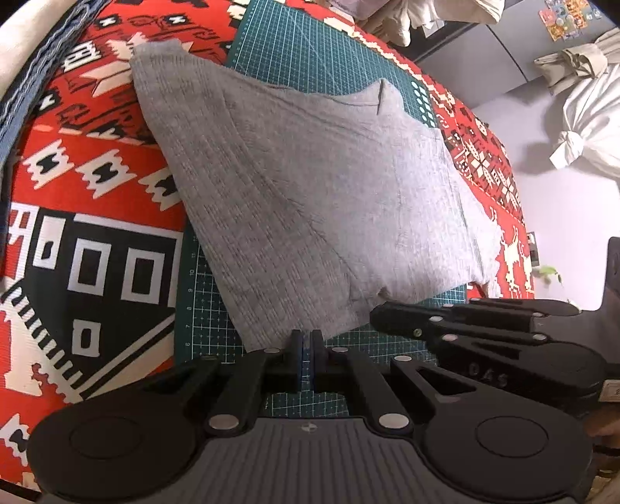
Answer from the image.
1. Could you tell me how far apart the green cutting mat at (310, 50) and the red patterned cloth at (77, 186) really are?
261 millimeters
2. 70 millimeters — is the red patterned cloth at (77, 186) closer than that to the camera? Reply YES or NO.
NO
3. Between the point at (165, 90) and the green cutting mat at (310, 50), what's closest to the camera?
the point at (165, 90)
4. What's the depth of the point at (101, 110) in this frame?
134 millimeters
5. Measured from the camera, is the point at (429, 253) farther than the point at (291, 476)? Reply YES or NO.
YES
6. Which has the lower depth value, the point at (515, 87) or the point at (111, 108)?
the point at (111, 108)
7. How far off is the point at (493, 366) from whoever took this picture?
106 millimeters
